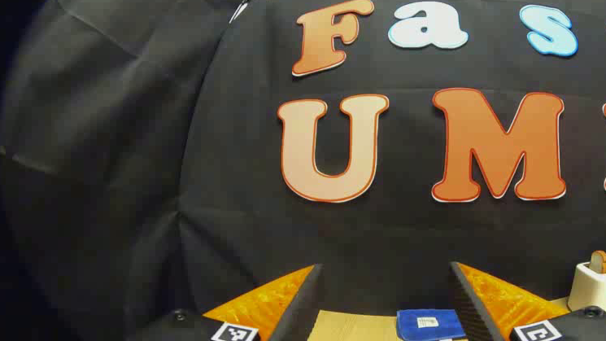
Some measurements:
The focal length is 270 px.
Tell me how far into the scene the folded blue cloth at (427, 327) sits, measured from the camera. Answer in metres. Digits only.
0.491
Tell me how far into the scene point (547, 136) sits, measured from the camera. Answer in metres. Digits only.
0.426
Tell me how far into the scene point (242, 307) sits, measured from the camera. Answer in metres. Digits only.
0.103
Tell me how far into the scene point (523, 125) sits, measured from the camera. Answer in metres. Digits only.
0.462
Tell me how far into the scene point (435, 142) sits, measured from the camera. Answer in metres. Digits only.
0.580
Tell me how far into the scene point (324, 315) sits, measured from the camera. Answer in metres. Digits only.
0.680
